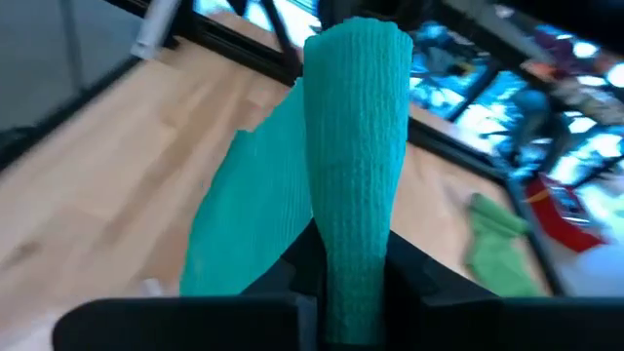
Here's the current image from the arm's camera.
Estimate the distance between the camera and the point at (160, 206). In cm, please. Number only. Answer: 32
20 cm: is the point at (97, 90) farther than that from the camera? (yes/no) Answer: Yes
Let me know the depth of the point at (226, 96). In cm, please. Number only. Answer: 49
quick q: the point at (380, 141) under 18 cm from the cam? (yes/no) Answer: Yes
What distance separates the point at (19, 158) from the camera (cm)? Number only. Answer: 29
The point at (292, 45) and the point at (119, 130): which one is nearer to the camera? Answer: point at (119, 130)
If I drew a straight line from the point at (19, 158) to the point at (226, 96), how long would it be (cm)? Number only. Answer: 26
how far is it the point at (380, 141) to the point at (160, 206)
In cm, please. Number only. Answer: 30
